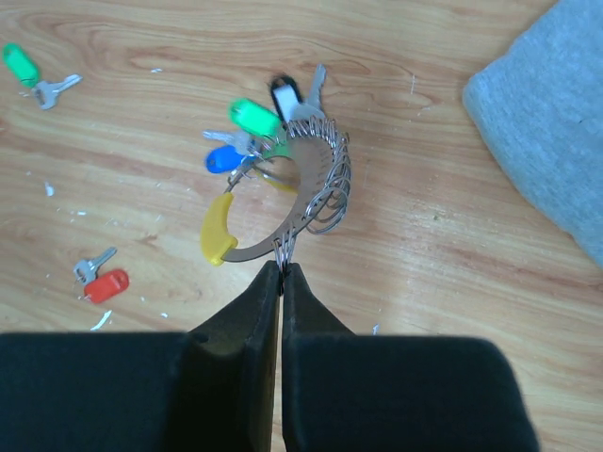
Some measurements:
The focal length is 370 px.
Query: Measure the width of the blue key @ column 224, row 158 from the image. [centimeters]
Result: 2.1 cm wide.
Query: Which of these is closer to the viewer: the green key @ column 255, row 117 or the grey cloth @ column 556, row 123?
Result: The grey cloth sits closer.
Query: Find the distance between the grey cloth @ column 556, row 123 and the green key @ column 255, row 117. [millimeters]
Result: Around 209 mm.
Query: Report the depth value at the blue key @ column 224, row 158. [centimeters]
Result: Close to 30.0 cm.
